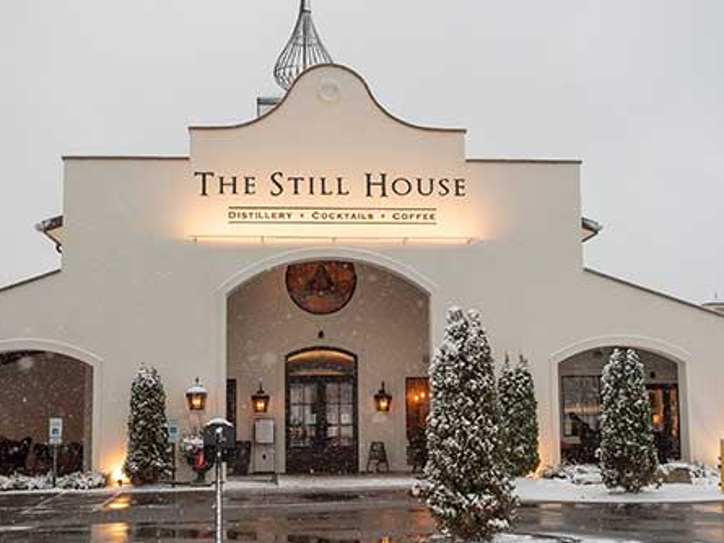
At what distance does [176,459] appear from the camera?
2194cm

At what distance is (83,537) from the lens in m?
13.8

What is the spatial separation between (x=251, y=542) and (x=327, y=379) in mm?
12202

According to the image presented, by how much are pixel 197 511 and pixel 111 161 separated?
9.36 metres

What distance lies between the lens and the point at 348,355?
2524 centimetres

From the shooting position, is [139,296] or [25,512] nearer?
[25,512]

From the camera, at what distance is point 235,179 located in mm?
22861

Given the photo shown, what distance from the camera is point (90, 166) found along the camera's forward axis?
2280 cm

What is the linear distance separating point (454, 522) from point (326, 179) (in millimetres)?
12278

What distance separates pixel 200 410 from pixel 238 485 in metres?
1.83

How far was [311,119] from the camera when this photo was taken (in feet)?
75.8

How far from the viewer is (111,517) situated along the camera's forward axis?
16.1 m

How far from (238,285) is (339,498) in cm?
594

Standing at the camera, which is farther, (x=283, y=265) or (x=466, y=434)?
(x=283, y=265)

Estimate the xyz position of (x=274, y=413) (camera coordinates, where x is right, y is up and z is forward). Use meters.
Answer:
(-2.21, -3.59, 24.92)

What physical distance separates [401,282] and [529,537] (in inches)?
517

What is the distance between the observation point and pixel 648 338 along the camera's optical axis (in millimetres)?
22948

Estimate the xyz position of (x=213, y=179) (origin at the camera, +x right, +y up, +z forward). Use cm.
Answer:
(-343, 214, 2283)

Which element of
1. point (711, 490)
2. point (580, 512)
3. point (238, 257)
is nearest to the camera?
point (580, 512)

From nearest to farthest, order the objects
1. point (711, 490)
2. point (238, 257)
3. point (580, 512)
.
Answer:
point (580, 512)
point (711, 490)
point (238, 257)

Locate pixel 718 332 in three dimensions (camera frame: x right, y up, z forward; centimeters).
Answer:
(849, -145, 2313)

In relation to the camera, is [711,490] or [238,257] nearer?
[711,490]

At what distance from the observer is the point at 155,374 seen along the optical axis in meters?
21.7
